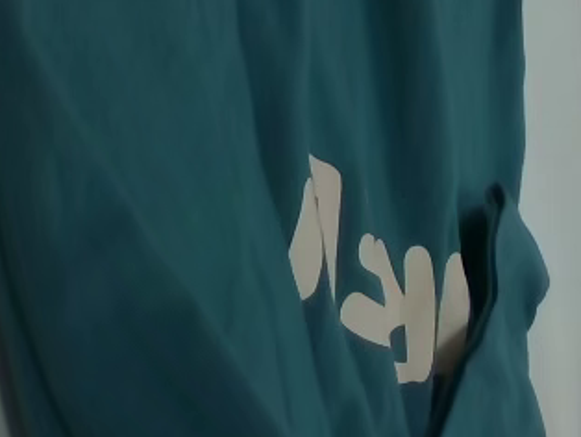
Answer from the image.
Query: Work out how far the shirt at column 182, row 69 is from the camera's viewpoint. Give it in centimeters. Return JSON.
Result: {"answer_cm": 26}
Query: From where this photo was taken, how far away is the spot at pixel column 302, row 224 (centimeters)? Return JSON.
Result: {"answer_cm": 32}
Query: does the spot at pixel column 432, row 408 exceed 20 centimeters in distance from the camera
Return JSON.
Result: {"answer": true}
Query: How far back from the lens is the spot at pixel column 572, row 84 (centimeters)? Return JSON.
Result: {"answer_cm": 87}
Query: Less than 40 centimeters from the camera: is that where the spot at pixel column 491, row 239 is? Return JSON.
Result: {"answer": false}
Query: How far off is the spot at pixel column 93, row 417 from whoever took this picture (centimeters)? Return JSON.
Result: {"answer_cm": 20}
